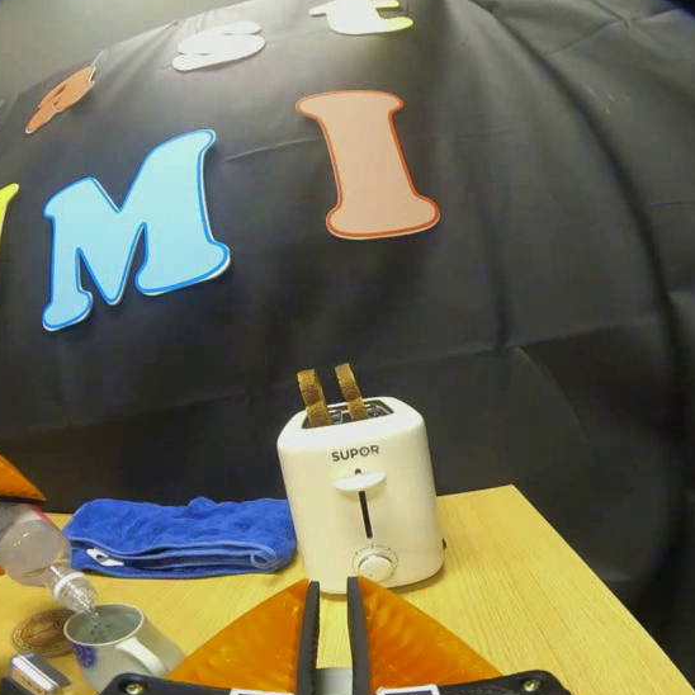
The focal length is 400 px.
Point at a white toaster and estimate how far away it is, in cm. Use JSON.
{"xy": [357, 463], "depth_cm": 29.1}
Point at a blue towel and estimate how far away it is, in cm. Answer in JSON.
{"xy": [137, 539], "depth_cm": 42.6}
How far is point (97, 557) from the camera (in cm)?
39.0
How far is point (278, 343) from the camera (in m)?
0.522
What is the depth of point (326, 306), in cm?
51.2
